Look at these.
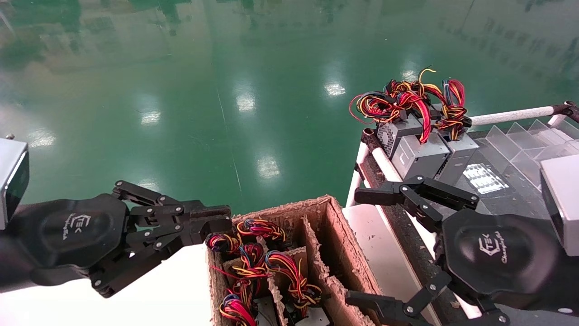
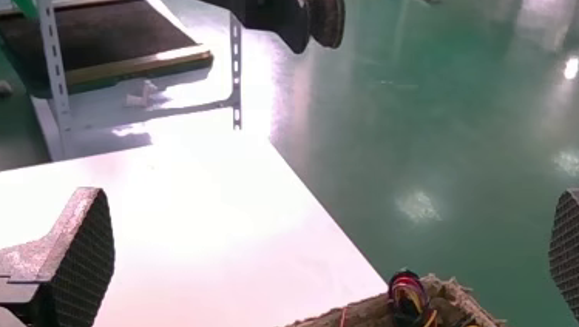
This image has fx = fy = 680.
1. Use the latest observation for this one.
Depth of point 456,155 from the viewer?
about 7.6 ft
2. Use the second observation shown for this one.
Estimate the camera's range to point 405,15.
about 11.1 ft
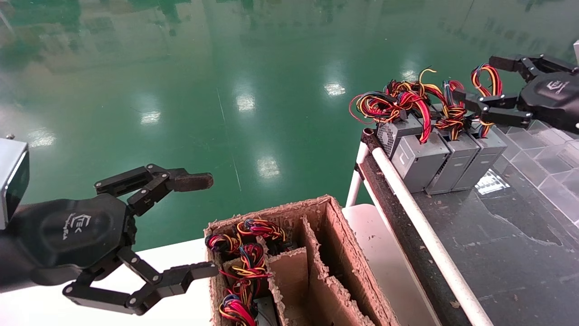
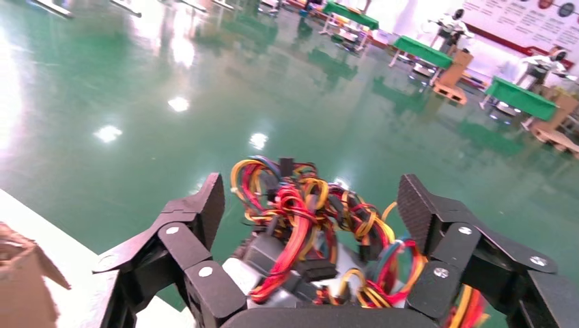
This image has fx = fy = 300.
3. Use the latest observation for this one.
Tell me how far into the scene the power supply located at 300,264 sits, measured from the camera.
about 0.9 ft
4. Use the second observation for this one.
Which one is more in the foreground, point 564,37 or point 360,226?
point 360,226
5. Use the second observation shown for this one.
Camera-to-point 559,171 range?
about 7.3 ft
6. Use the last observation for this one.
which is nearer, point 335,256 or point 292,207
point 292,207
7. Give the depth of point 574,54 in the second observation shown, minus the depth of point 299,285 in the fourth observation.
9.0 ft
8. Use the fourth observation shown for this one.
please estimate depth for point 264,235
about 1.1 ft
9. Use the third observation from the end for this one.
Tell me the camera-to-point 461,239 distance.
about 6.3 ft
